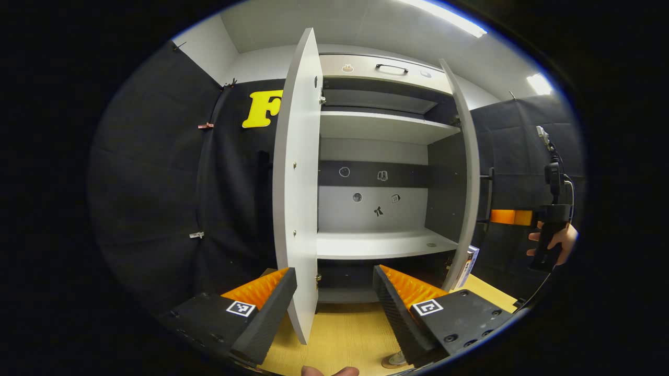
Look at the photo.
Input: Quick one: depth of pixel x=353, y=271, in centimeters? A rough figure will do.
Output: 63 cm, roughly.
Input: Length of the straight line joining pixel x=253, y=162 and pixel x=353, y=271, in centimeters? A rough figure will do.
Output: It comes to 82 cm.
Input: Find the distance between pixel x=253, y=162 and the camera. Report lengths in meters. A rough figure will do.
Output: Roughly 0.86 m.
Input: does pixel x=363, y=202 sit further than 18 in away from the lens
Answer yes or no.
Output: yes
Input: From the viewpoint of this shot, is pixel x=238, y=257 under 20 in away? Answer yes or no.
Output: no
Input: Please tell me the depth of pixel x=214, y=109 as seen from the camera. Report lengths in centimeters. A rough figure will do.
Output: Pixel x=214, y=109 sits about 75 cm away.
